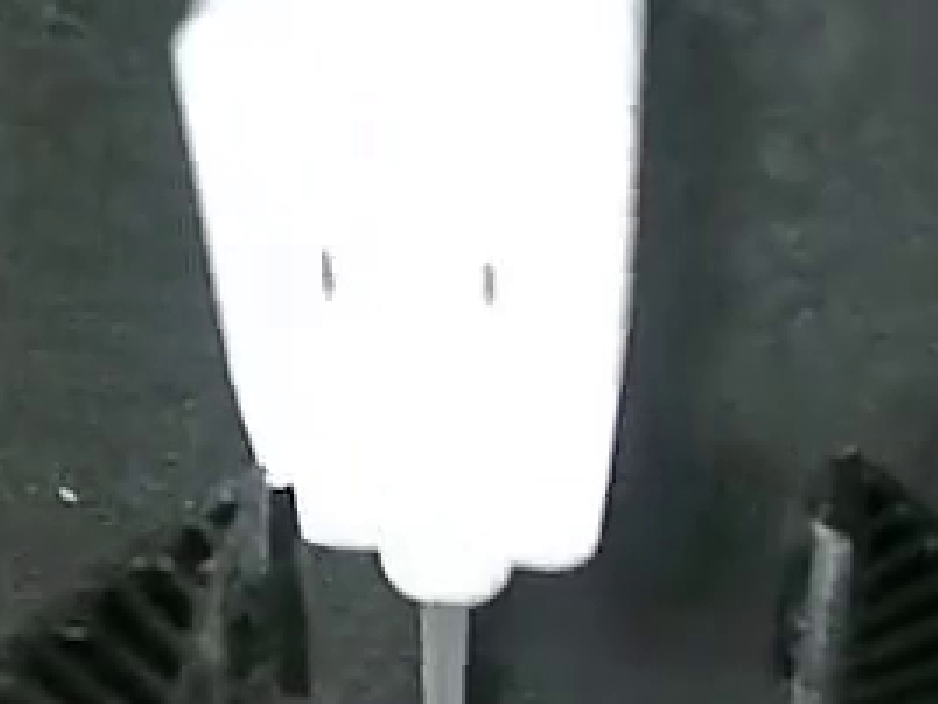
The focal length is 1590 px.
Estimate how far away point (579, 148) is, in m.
0.113
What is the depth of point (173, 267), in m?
0.145
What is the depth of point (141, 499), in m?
0.163
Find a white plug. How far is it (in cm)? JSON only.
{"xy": [407, 85], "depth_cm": 11.2}
